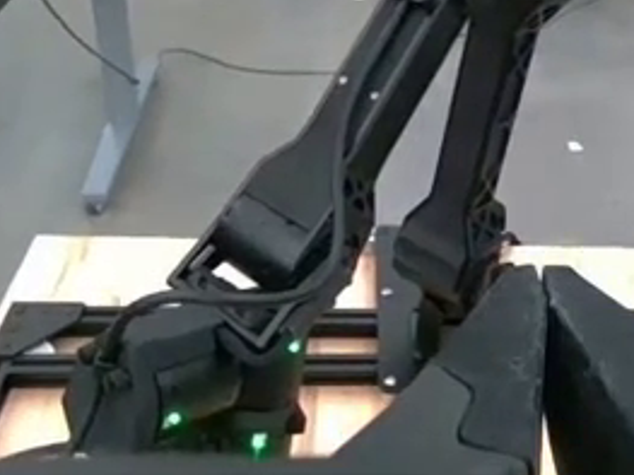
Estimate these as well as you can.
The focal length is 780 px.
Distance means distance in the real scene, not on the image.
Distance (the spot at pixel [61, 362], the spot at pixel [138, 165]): 5.6 feet
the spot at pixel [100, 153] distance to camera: 7.5 feet
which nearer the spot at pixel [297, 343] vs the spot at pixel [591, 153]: the spot at pixel [297, 343]
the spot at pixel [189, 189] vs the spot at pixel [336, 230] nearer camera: the spot at pixel [336, 230]
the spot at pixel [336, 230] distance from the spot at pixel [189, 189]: 6.2 feet
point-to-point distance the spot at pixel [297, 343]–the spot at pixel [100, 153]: 6.3 feet
